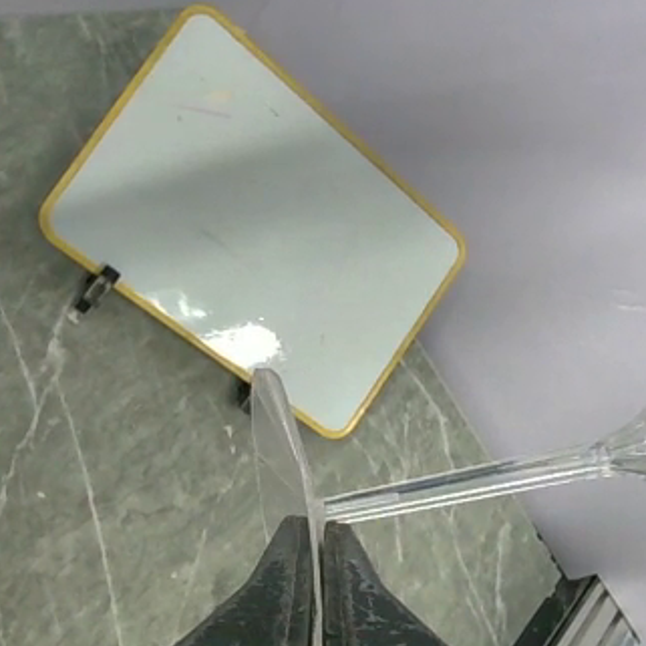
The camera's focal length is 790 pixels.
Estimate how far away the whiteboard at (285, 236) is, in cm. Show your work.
Real size ≈ 29.7 cm
Opposite edges: (111, 111), (416, 330)
Apparent size = √((416 - 111)² + (330 - 111)²) = 375 px
Distance from the camera = focal length × real size / apparent size = 790 × 29.7 / 375 = 62.6 cm
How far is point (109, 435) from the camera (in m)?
0.568
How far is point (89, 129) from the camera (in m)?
0.654
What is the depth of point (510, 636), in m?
0.759
